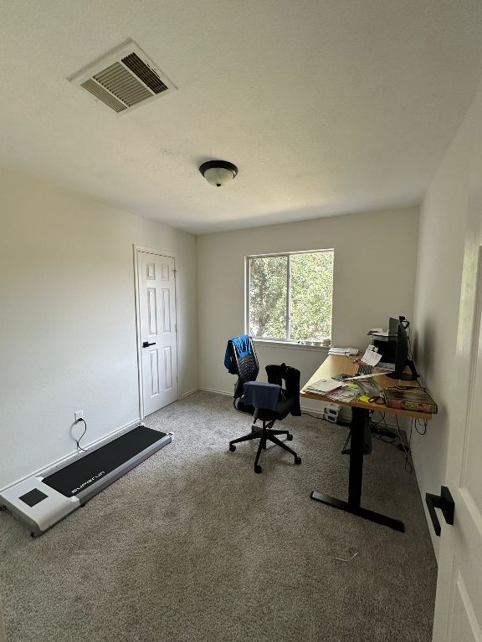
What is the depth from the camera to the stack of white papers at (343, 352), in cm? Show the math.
Opposite edges: (328, 351), (359, 352)
Real span across the view ≈ 36.3 cm
Span in pixels = √((359 − 328)² + (352 − 351)²) = 31 px
Focal length ≈ 260 px
Distance from the camera = focal length × real span ÷ span in pixels = 260 × 36.3 ÷ 31 = 304.5 cm
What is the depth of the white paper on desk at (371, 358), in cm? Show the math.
Opposite edges: (371, 347), (362, 362)
Real span across the view ≈ 17.9 cm
Span in pixels = √((371 − 362)² + (362 − 347)²) = 17 px
Distance from the camera = focal length × real span ÷ span in pixels = 260 × 17.9 ÷ 17 = 273.8 cm
